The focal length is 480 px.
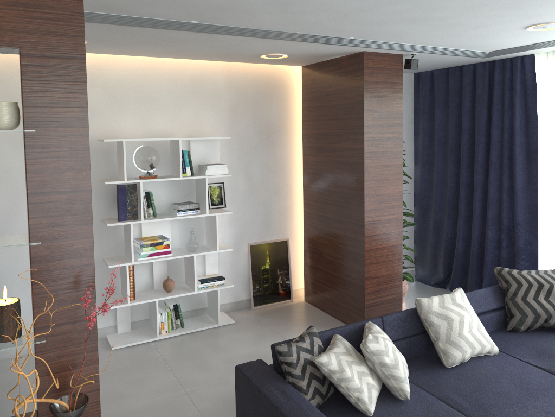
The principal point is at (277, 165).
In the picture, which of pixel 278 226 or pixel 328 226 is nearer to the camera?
pixel 328 226

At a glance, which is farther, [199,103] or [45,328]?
[199,103]

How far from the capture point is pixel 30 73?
138 centimetres

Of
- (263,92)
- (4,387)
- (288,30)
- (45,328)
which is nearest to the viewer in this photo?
(45,328)

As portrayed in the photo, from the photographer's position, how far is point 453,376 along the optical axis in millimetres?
2995

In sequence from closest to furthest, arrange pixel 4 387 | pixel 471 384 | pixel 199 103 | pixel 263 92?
pixel 471 384, pixel 4 387, pixel 199 103, pixel 263 92

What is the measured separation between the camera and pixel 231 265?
4969 millimetres

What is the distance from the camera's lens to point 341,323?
463cm

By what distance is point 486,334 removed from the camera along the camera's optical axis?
328cm

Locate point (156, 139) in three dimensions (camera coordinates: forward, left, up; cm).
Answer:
(421, 106, 23)

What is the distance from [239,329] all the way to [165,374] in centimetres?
98

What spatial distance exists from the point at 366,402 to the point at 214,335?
215 centimetres

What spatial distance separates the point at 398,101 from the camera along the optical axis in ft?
14.5

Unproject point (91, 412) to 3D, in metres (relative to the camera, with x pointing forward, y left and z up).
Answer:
(1.51, 0.59, -0.78)

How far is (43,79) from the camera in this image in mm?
1393

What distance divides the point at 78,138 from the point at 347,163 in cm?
328

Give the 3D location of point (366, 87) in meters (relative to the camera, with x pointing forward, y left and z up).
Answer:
(4.23, -0.79, 0.69)

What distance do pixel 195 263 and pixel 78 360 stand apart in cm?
299

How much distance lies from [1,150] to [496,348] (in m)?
4.05

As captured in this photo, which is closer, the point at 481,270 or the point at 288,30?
the point at 288,30

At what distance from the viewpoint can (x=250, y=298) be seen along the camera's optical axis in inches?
200

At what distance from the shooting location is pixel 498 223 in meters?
4.97

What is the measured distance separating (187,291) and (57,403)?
3.21 metres
